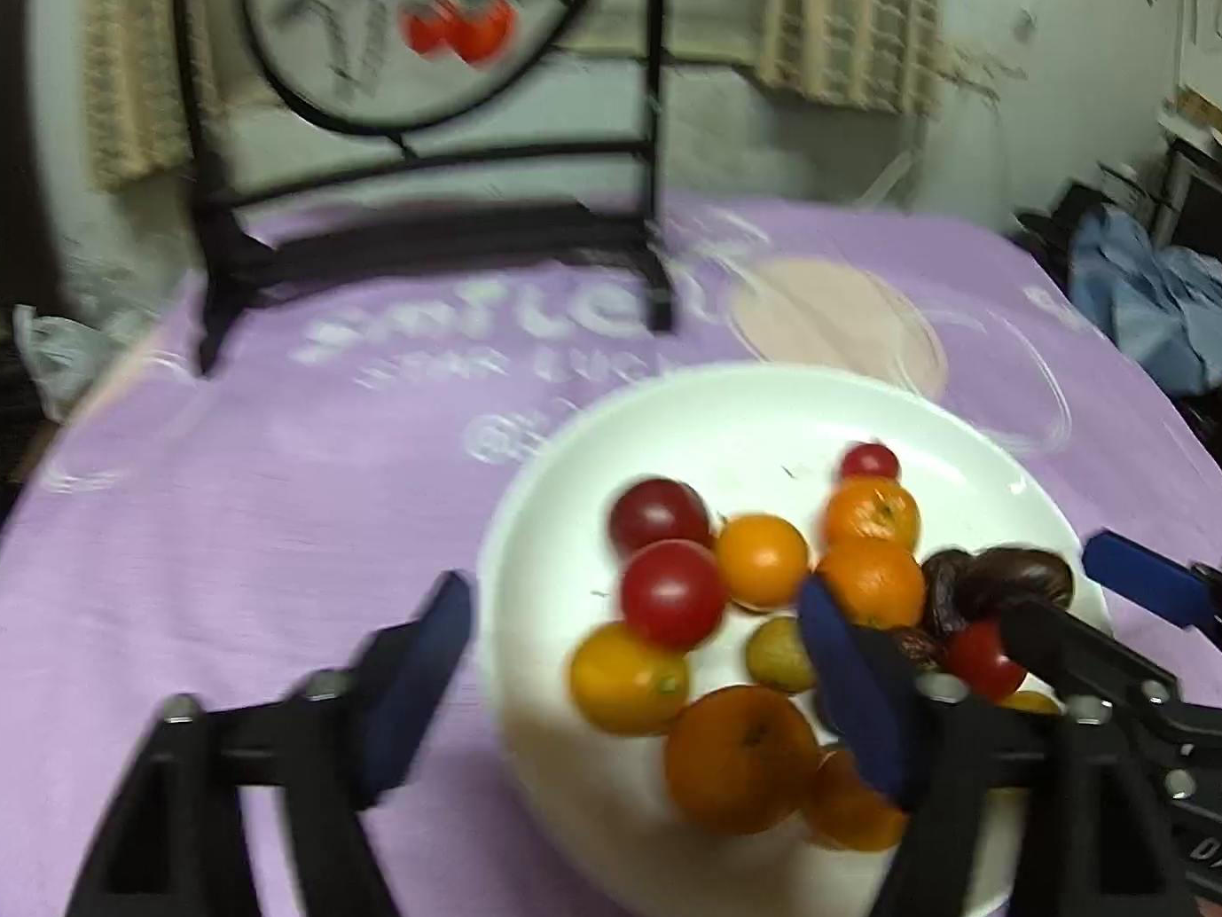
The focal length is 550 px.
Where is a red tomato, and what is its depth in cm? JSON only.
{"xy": [669, 598], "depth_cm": 14.5}
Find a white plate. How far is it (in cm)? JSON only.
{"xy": [757, 437], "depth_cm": 25.8}
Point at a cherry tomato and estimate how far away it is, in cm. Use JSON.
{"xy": [876, 458], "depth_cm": 22.7}
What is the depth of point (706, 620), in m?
0.147
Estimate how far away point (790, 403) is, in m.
0.264
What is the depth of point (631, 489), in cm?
19.2
